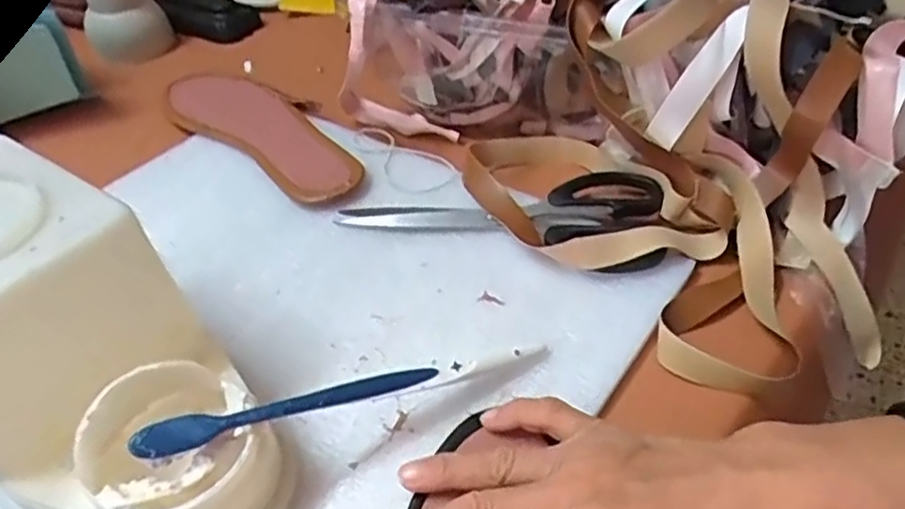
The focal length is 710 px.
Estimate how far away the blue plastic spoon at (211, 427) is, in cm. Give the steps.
Edge pixels: (134, 458), (437, 368)
True size across the line of sight ≈ 13.5 cm
Size in pixels = √((437 − 134)² + (458 − 368)²) = 316 px
Distance from the camera = focal length × true size ÷ size in pixels = 710 × 13.5 ÷ 316 = 30.3 cm
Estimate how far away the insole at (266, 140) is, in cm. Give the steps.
Edge pixels: (179, 79), (354, 191)
True size across the line of sight ≈ 15.1 cm
Size in pixels = √((354 − 179)² + (191 − 79)²) = 208 px
Distance from the camera = focal length × true size ÷ size in pixels = 710 × 15.1 ÷ 208 = 51.5 cm
